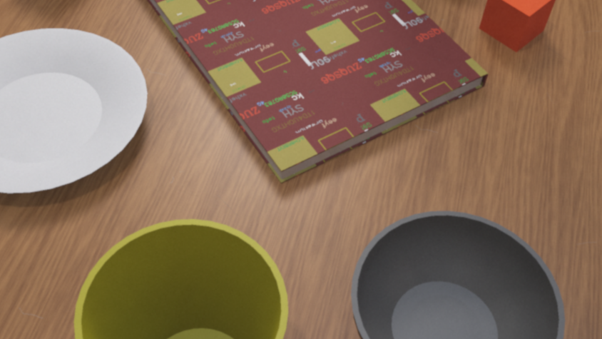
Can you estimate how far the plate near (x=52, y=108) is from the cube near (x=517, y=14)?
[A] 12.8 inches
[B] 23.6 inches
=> [A]
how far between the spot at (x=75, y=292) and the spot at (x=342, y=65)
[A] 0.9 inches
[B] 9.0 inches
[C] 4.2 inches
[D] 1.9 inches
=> [B]
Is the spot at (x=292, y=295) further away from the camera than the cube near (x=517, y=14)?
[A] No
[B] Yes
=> [A]
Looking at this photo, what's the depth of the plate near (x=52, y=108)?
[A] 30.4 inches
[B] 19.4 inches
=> [B]
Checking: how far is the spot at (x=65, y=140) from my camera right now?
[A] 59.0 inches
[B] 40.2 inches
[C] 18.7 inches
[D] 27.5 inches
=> [C]
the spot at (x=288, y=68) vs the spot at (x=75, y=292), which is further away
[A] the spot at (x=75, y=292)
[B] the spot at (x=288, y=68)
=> [B]
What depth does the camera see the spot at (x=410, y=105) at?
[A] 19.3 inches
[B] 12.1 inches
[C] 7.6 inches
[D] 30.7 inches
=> [A]
